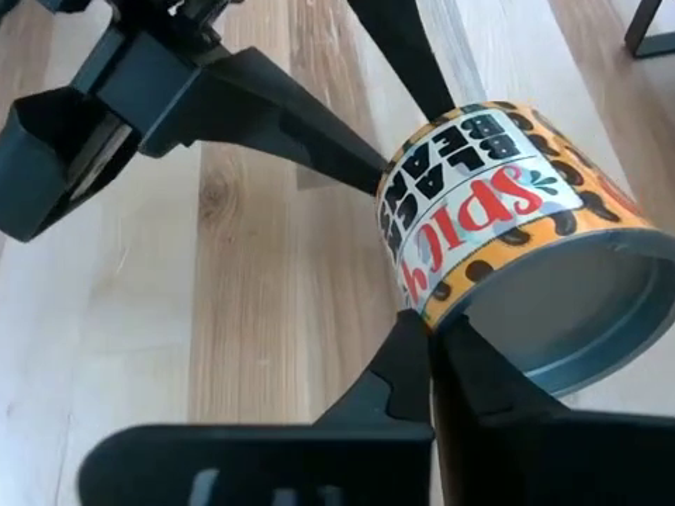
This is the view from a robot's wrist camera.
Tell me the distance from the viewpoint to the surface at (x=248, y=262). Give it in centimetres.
18.5 centimetres.
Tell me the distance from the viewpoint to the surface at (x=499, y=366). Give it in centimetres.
7.5 centimetres.
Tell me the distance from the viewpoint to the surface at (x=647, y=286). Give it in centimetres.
10.7 centimetres.
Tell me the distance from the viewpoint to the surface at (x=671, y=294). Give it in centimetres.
10.2 centimetres.
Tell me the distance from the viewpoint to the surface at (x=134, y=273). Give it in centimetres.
19.2 centimetres.
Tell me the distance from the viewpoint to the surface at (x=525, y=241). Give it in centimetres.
8.6 centimetres.
